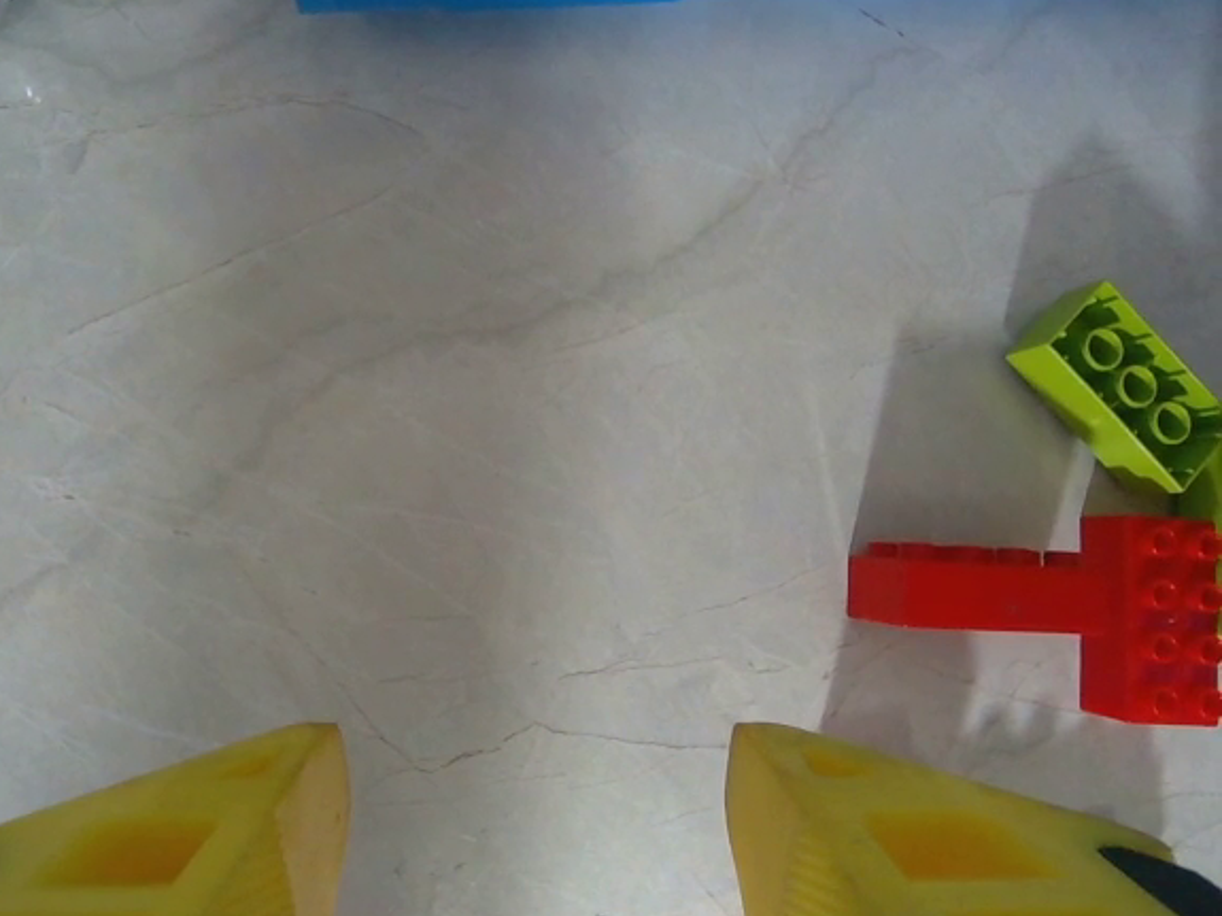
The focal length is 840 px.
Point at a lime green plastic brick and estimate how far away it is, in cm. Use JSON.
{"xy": [1097, 362], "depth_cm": 26.6}
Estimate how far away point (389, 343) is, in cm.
24.9
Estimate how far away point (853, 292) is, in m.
0.271
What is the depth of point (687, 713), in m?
0.251
